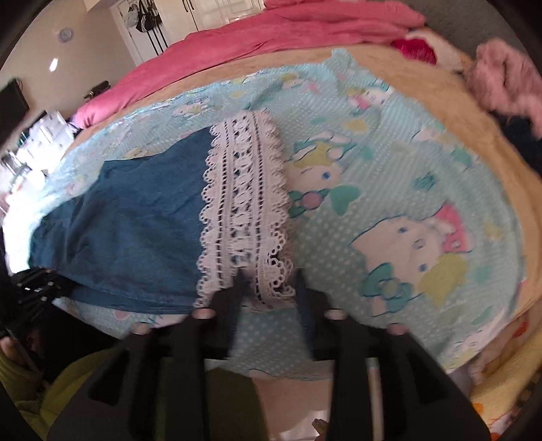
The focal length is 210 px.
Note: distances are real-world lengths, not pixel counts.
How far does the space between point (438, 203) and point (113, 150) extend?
588mm

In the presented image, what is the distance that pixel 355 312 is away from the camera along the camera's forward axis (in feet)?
0.389

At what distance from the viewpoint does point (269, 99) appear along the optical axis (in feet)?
0.959

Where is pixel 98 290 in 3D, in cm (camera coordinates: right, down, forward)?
(-18.7, 7.3, 16.1)

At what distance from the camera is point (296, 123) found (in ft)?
0.779

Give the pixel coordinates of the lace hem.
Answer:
(244, 210)

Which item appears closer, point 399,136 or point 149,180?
point 399,136

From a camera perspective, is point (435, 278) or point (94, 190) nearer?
point (435, 278)

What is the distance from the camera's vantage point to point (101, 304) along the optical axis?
0.533 feet

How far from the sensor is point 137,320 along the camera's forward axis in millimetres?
155

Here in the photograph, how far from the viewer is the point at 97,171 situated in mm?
346

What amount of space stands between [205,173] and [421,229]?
19.4 cm

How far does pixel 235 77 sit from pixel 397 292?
0.550m

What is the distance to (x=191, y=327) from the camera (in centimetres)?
6.8

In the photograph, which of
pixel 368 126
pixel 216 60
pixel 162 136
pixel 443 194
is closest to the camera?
pixel 443 194

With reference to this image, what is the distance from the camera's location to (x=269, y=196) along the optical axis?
0.506 ft

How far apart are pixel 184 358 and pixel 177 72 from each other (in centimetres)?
88.8

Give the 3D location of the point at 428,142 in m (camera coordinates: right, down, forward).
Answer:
(0.183, -0.093, 0.172)
